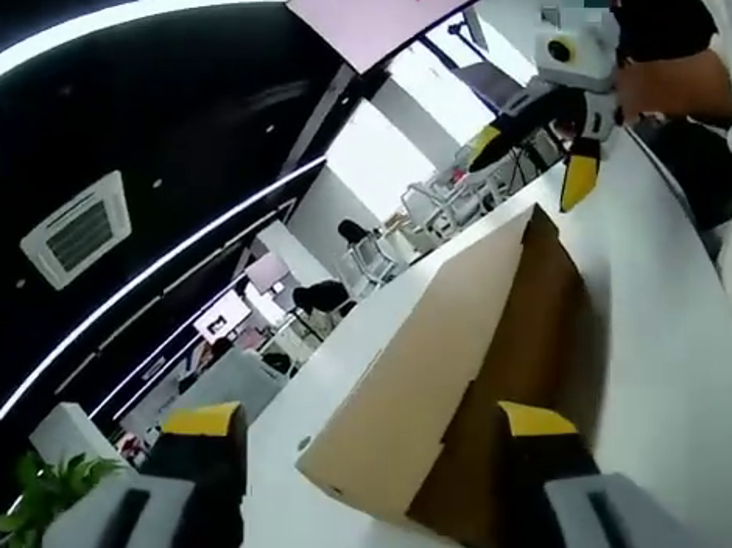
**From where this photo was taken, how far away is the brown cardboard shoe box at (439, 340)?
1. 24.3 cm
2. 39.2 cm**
1

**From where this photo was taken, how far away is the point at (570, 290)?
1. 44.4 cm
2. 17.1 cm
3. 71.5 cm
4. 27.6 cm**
4

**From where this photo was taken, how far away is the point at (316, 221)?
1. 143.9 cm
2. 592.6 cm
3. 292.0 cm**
2

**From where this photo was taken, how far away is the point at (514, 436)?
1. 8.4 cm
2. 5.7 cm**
1

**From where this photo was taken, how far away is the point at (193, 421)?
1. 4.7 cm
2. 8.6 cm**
2

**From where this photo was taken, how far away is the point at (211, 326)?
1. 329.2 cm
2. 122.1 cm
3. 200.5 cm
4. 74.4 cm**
1

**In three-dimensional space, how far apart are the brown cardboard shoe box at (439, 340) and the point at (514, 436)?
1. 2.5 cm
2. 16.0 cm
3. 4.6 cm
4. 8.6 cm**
2

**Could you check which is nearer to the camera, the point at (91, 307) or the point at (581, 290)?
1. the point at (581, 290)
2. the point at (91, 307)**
1

